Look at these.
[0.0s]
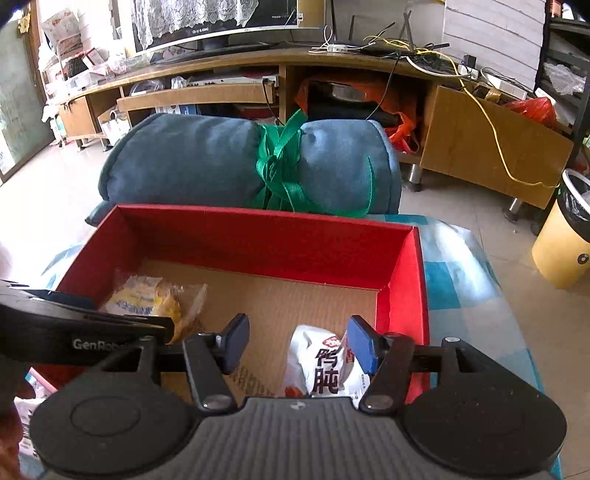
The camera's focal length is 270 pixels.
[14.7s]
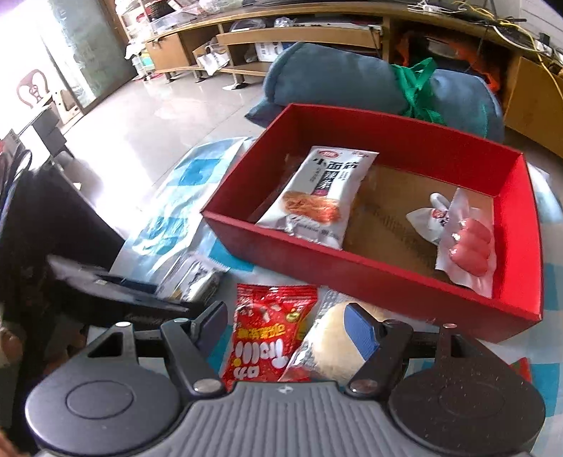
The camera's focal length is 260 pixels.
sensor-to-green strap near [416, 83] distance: 296 mm
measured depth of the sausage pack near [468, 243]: 196 mm
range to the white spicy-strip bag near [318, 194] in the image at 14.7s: 225 mm
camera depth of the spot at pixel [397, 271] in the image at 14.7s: 155 mm
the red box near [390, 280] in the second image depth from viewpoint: 163 mm
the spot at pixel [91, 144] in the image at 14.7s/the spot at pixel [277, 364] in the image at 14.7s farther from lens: the spot at pixel [91, 144] in the image at 14.7s
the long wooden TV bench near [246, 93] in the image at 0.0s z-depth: 650 mm
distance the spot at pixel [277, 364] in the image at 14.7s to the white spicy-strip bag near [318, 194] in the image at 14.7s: 144 mm
